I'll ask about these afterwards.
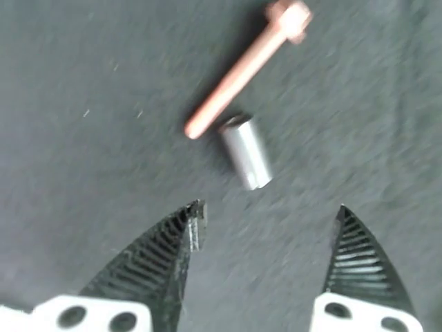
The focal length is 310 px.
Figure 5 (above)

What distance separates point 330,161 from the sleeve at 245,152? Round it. Roughly 5 centimetres
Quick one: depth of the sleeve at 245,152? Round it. Roughly 17 centimetres
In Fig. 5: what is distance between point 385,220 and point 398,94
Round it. Roughly 8 centimetres
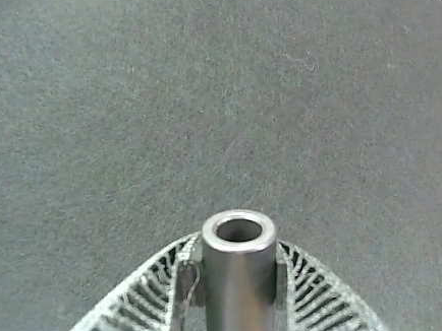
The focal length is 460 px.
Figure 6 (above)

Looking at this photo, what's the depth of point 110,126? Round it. Roughly 24 centimetres
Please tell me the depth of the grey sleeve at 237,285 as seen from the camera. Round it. Roughly 12 centimetres
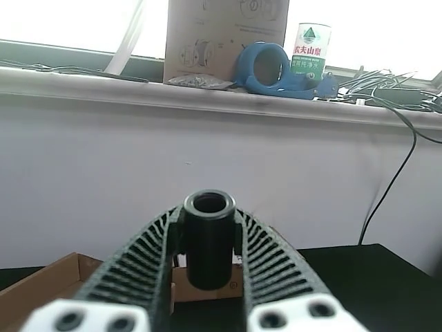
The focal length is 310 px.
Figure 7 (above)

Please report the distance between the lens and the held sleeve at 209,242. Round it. Roughly 12 centimetres
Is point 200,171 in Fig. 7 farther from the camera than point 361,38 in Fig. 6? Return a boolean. True
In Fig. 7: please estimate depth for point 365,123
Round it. Roughly 56 centimetres
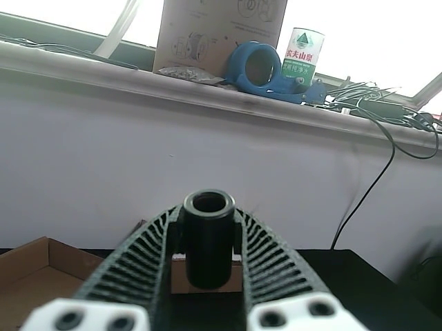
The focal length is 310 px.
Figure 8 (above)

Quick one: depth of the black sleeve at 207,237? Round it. Roughly 12 centimetres
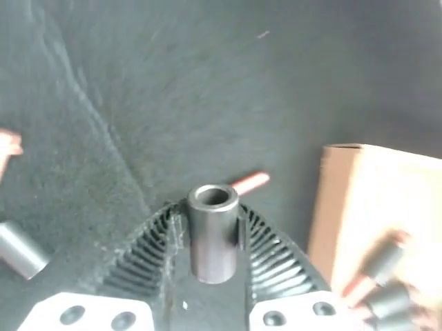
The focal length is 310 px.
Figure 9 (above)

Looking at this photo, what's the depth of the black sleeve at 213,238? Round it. Roughly 12 centimetres
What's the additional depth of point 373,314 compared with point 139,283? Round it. Roughly 18 centimetres
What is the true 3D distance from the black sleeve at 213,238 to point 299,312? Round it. Roughly 5 centimetres
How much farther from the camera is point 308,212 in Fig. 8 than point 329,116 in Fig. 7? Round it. 9 centimetres
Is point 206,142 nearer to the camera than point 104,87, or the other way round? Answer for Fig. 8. Point 104,87
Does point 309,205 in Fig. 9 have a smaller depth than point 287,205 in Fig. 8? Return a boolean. True
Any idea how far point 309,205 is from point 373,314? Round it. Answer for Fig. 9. Roughly 11 centimetres
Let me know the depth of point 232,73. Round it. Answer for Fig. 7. Roughly 53 centimetres
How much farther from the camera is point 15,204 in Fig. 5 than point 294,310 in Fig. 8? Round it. 12 centimetres
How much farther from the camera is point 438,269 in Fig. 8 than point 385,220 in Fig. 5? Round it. 52 centimetres
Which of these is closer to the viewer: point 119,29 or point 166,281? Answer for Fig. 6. Point 166,281
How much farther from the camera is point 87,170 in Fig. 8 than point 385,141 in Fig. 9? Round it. 17 centimetres
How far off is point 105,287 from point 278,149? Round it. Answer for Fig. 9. Roughly 19 centimetres
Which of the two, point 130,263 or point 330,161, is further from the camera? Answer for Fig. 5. Point 330,161
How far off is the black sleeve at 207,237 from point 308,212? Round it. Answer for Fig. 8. Roughly 53 centimetres
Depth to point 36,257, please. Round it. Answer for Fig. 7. Roughly 46 centimetres
